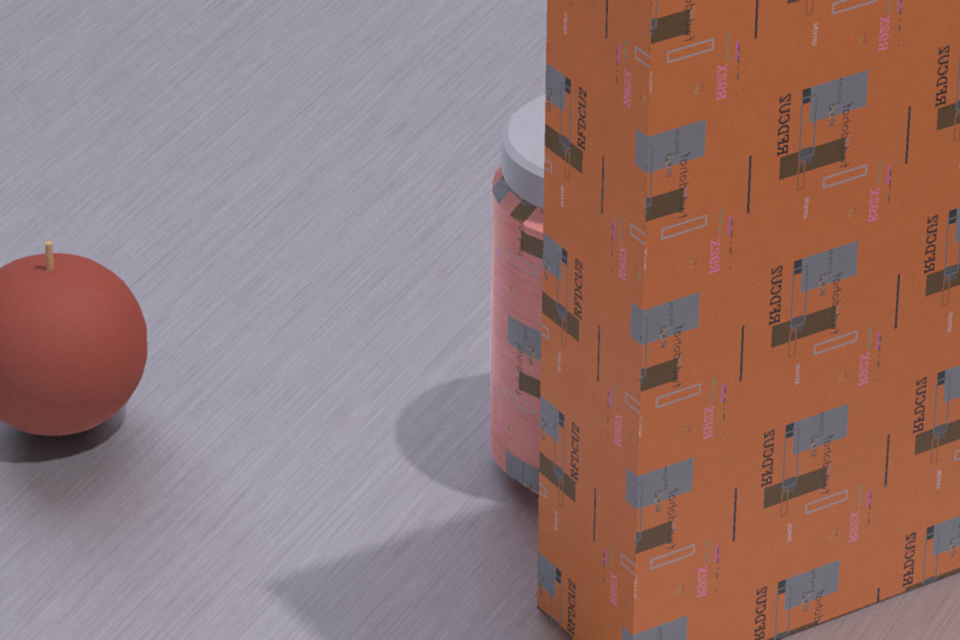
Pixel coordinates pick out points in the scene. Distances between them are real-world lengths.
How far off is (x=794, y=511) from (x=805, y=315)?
0.071m

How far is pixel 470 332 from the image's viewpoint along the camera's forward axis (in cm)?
156.8

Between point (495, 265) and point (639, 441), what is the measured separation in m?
0.133

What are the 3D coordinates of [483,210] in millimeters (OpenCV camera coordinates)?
(1, -40, 1642)

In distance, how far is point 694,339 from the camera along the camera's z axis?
1.329 metres

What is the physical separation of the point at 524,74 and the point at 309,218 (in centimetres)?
13.9

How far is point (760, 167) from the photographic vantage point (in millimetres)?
1312

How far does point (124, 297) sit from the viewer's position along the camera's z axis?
4.896 ft

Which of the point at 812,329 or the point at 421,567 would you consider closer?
the point at 812,329

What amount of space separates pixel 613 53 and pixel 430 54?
1.530 feet

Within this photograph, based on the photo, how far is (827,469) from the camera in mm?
1386

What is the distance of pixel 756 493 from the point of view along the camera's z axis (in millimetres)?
1374

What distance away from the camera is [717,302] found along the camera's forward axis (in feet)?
4.354

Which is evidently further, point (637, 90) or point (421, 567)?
point (421, 567)

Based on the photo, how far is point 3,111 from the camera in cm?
170.5

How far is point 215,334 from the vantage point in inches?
61.65

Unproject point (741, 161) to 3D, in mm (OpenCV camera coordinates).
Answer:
(77, -46, 1306)

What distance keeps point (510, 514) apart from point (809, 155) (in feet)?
0.677

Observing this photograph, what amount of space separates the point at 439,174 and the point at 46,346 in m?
0.240

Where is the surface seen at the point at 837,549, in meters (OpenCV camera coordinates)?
(0.113, 0.072, 1.405)
